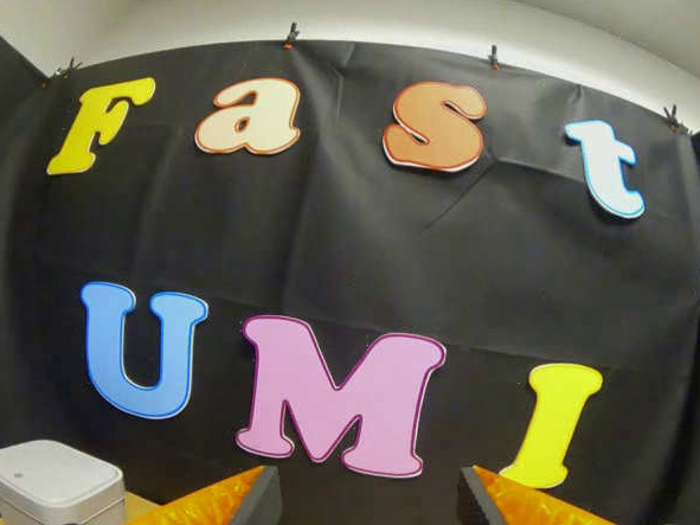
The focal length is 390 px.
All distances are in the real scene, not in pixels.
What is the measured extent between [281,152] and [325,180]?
0.14 metres

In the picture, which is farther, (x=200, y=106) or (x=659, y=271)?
(x=200, y=106)

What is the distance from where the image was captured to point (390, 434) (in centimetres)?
62.7

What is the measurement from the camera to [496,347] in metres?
0.63

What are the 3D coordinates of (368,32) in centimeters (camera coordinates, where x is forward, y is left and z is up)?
(97.1, -5.2, 81.0)

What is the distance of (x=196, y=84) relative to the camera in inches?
34.58

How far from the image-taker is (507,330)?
629 mm

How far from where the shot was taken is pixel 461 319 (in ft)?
2.12

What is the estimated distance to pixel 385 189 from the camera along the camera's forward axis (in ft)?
2.38

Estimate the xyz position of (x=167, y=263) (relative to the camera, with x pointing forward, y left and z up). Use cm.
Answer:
(74.1, 38.5, 0.6)

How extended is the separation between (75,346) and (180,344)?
328 millimetres

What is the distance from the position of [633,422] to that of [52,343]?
4.504ft

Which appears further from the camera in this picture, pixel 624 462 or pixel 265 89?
pixel 265 89

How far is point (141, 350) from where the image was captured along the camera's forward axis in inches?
27.78

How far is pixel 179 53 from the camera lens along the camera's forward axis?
92.9cm

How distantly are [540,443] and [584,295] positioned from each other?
1.079 feet

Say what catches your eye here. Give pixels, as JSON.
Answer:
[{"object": "bin", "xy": [51, 485]}]
